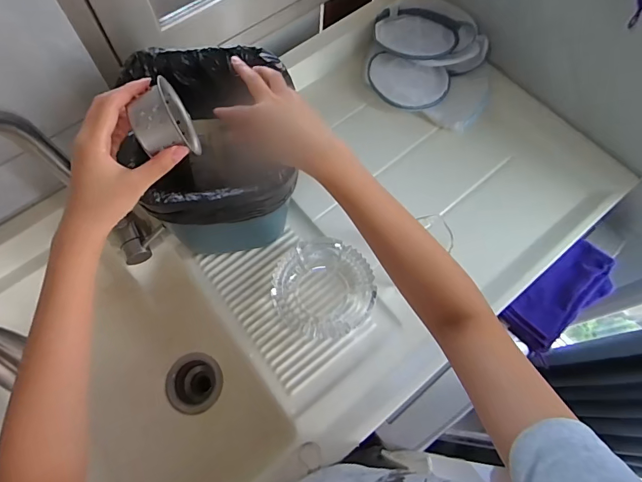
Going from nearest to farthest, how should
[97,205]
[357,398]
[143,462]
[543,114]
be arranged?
[97,205] → [357,398] → [143,462] → [543,114]

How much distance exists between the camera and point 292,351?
2.075ft

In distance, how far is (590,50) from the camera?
68.0 cm

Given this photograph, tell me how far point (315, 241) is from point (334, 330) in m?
0.165

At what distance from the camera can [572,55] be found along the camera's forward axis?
70.7 cm

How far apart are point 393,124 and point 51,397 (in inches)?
27.32

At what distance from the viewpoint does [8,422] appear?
32.0 cm

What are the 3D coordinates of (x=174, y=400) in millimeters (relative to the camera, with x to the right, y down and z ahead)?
(-284, 303, 779)

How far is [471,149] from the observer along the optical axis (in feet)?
2.524

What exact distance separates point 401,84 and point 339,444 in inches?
24.87

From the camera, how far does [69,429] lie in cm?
33.5

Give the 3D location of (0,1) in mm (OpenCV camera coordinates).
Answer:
(-388, -289, 453)

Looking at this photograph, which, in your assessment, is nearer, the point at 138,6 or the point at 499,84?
the point at 138,6

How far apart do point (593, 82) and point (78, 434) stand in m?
0.870

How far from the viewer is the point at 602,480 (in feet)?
0.914

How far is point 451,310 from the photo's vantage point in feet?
1.370

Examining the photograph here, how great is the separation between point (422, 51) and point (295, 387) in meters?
0.656

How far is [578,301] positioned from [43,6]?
893mm

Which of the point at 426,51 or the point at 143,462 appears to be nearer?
the point at 143,462

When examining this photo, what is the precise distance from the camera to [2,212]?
64.2 cm

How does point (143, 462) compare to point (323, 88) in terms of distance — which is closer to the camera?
point (143, 462)

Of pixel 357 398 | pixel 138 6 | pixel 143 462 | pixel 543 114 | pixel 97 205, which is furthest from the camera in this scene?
pixel 543 114

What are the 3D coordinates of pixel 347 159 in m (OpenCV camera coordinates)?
(0.025, -0.081, 0.403)
